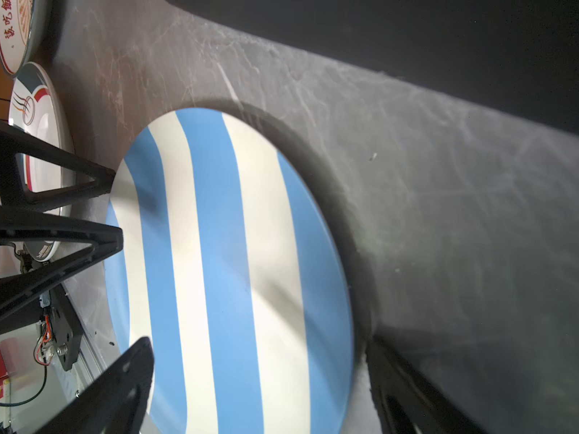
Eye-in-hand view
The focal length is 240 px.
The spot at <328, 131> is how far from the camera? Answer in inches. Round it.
4 in.

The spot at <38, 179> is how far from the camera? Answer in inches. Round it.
10 in.

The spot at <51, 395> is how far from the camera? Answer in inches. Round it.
13 in.

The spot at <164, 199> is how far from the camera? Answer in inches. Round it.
6 in.

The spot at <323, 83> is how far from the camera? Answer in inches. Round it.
4 in.

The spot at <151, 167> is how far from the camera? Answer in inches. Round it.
6 in.

